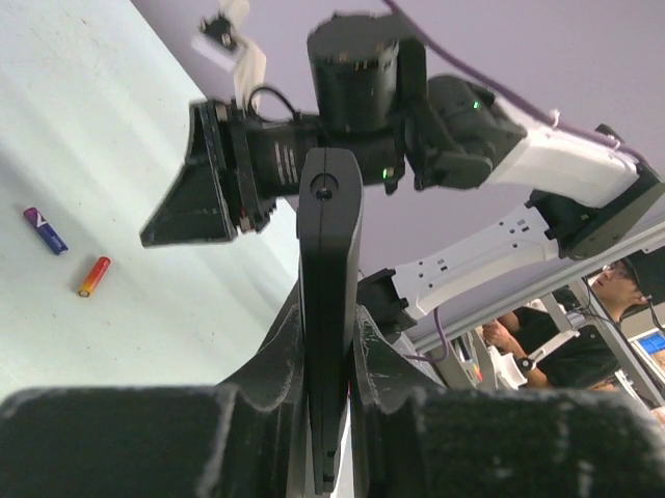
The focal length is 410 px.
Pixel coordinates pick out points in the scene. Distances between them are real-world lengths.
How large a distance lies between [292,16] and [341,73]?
1.852 ft

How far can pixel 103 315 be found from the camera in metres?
0.34

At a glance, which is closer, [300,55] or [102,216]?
[102,216]

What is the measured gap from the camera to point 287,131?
0.981ft

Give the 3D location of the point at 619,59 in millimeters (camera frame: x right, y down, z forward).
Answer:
(448, -305, 636)

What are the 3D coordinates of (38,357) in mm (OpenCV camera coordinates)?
(-209, 74, 282)

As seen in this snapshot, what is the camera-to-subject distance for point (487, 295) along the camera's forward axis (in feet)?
2.75

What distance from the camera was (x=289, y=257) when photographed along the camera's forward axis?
0.67 meters

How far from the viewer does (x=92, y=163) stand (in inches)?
16.50

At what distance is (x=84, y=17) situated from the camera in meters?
0.54

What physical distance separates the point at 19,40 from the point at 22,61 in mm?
32

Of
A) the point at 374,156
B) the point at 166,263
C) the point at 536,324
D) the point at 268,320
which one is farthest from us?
the point at 536,324

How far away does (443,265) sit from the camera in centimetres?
50.2

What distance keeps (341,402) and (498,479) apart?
0.282 feet

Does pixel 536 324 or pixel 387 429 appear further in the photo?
pixel 536 324

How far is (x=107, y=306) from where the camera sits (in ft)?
1.14

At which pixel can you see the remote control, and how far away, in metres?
[329,239], 0.083 metres

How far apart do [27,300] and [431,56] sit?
25.61 inches
